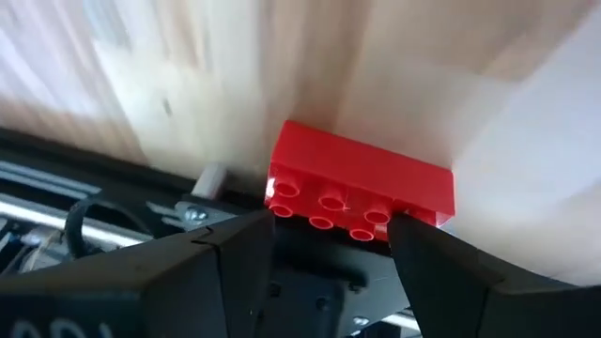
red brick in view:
True
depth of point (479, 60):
73 mm
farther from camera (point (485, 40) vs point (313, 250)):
Point (313, 250)
